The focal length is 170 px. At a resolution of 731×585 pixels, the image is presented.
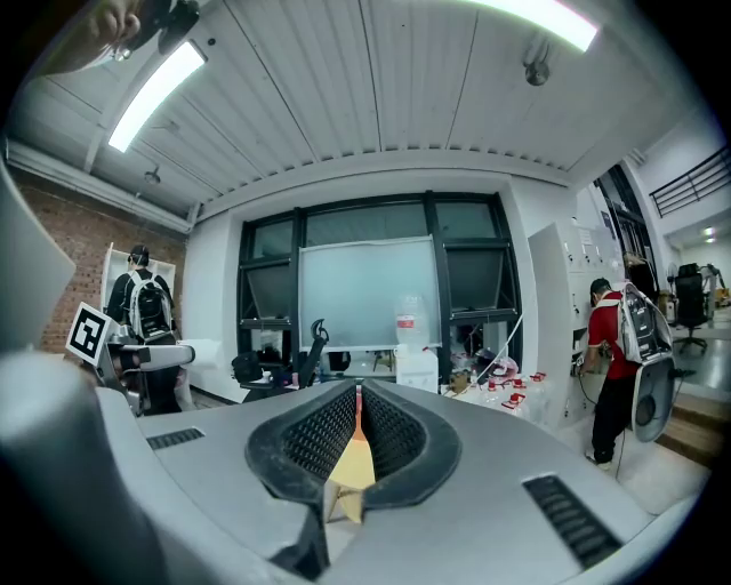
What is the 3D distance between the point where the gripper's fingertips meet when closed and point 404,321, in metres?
1.218

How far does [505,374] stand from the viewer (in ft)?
4.365

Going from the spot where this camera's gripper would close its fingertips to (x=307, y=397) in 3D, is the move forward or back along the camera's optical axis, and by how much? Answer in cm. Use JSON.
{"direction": "back", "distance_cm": 1.9}

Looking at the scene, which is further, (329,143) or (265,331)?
(265,331)

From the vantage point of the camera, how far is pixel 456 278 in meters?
1.852

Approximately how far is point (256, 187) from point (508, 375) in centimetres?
359.5

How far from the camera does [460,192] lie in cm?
182.0

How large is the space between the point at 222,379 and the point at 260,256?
1.785 metres

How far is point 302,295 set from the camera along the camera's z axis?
2013mm

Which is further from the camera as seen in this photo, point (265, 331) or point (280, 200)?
point (265, 331)

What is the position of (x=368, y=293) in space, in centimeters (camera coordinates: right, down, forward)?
(6.2, -0.6, 191.2)

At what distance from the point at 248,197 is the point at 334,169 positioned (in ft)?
3.943

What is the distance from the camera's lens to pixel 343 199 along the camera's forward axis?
6.564ft

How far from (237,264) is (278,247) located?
0.644m

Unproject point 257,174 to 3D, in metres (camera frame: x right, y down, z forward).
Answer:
(-1.298, -1.475, 1.689)

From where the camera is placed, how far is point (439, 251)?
5.731 ft

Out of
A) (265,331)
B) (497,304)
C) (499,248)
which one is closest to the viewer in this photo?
(499,248)

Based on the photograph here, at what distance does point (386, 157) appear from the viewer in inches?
62.64

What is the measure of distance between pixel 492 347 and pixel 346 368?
1.960m

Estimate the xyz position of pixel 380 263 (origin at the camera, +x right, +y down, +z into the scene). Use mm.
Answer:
(204, -341, 1924)

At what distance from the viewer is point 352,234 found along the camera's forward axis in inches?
82.66

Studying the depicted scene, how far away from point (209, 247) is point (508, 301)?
3984 millimetres

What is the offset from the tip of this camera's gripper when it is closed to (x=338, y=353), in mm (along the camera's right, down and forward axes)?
(-289, 684, 1939)

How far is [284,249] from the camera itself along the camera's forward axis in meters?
2.218

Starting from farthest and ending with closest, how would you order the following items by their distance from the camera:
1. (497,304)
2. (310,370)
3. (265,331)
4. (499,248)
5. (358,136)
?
1. (265,331)
2. (497,304)
3. (499,248)
4. (358,136)
5. (310,370)

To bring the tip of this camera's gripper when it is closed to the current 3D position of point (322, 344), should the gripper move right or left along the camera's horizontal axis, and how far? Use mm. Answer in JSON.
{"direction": "left", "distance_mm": 301}
